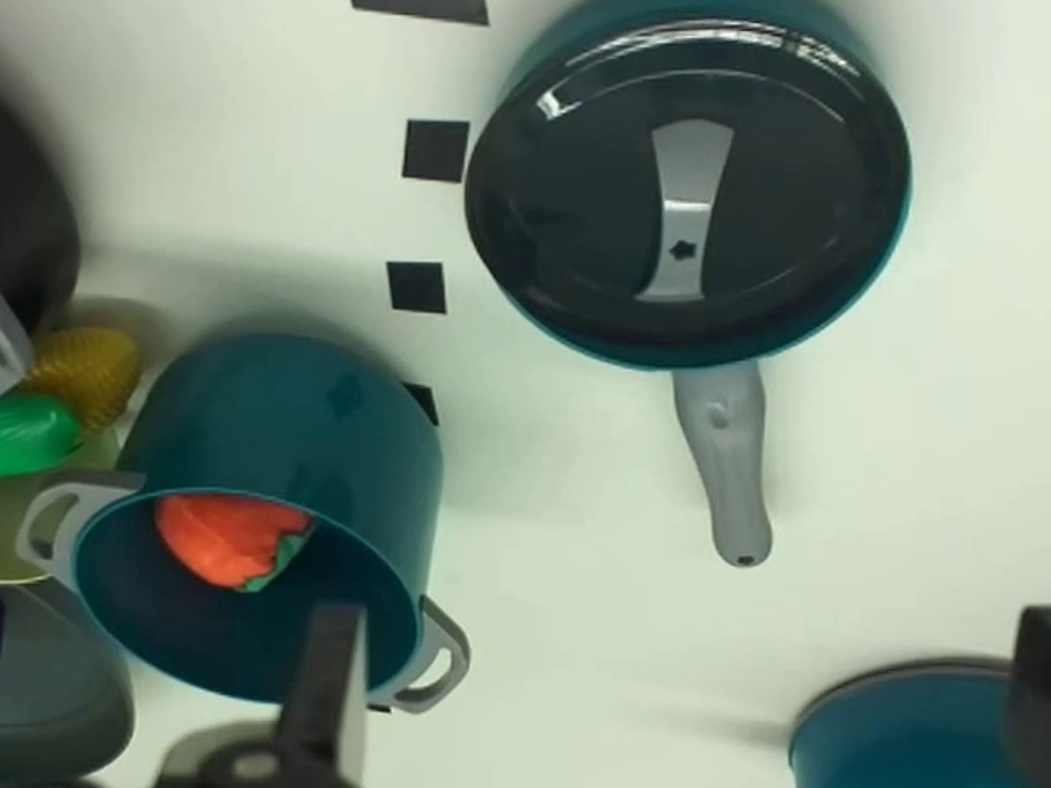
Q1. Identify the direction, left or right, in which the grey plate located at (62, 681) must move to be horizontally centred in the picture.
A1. right

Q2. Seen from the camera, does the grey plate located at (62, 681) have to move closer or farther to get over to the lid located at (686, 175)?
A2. closer

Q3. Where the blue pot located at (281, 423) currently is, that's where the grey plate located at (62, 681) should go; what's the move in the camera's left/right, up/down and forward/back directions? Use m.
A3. 0.130 right / 0.109 up / 0.198 back

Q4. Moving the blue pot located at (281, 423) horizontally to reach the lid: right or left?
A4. right

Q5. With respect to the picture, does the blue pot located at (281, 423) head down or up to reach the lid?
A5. up

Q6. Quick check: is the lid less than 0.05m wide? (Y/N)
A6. N.

